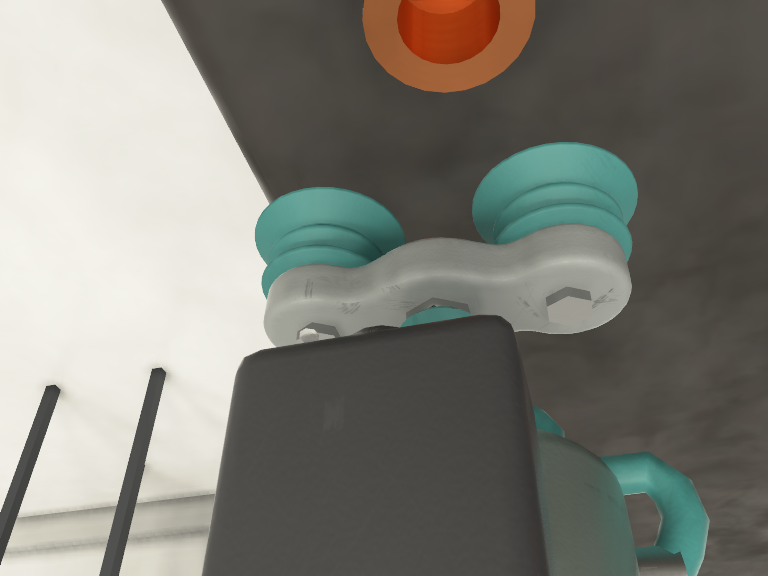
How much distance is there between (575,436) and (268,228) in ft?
0.886

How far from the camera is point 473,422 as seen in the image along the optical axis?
0.068m

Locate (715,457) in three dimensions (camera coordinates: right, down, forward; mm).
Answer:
(179, 92, 393)

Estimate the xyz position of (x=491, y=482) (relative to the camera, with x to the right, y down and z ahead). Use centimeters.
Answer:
(0.9, 1.7, 6.4)

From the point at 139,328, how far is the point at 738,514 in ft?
4.386

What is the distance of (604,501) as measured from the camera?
3.74 inches

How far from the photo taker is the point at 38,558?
225.4 centimetres

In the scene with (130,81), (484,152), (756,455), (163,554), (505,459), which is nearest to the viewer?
(505,459)

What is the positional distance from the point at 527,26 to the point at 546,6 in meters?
0.034

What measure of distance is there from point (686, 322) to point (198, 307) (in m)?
1.304

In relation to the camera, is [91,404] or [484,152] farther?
[91,404]

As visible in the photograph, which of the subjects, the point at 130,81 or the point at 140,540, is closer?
the point at 130,81

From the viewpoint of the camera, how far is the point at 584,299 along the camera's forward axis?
12.8 centimetres

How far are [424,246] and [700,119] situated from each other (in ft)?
0.452

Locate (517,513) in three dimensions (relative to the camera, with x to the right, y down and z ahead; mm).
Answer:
(11, 19, 62)

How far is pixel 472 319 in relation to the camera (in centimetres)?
7.6

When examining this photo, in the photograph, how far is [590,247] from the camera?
126 mm

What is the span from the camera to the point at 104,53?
1.059 meters

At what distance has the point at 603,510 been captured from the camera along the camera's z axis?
0.307 ft

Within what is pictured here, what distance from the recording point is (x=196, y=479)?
2.102 metres

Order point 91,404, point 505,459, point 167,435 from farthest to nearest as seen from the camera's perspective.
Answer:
point 167,435
point 91,404
point 505,459

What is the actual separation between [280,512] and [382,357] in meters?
0.019

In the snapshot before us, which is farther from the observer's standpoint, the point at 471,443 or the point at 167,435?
the point at 167,435
